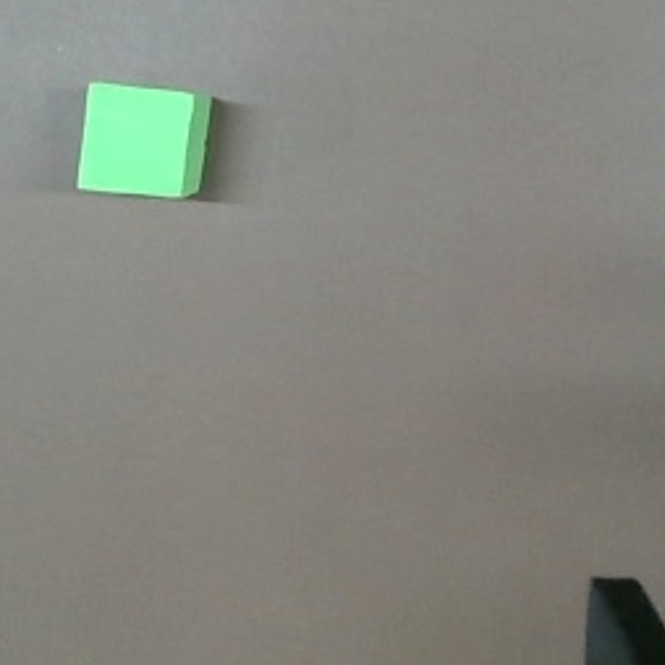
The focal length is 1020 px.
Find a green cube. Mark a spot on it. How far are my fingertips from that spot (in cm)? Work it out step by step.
Where the fingertips would meet: pixel (290, 630), depth ≈ 16.4 cm
Green cube: pixel (145, 132), depth ≈ 56.3 cm
Ahead = object depth - fingertip depth = 56.3 - 16.4 = 39.9 cm
Right of the fingertips ≈ -10.5 cm
Down from the fingertips ≈ -12.6 cm
Straight-line distance = sqrt(ahead^2 + right^2 + down^2) = sqrt(39.9^2 + (-10.5)^2 + (-12.6)^2) = 43.1 cm
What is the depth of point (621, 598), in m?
0.14
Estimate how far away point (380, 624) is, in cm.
65.3
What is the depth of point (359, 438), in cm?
63.9
